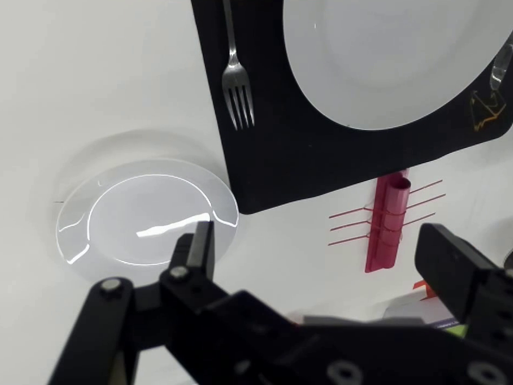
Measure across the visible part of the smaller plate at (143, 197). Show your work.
True size ≈ 18.5 cm
Edge pixels: (59, 250), (230, 191)
Size in pixels = √((230 − 59)² + (250 − 191)²) = 181 px
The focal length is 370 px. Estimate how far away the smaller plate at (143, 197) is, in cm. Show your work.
Distance from the camera = focal length × true size / size in pixels = 370 × 18.5 / 181 = 37.8 cm
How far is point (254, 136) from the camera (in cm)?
37.7
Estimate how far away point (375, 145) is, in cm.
42.8
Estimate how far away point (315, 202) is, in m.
0.460
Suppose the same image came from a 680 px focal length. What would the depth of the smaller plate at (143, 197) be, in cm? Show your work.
Distance from the camera = focal length × true size / size in pixels = 680 × 18.5 / 181 = 69.5 cm
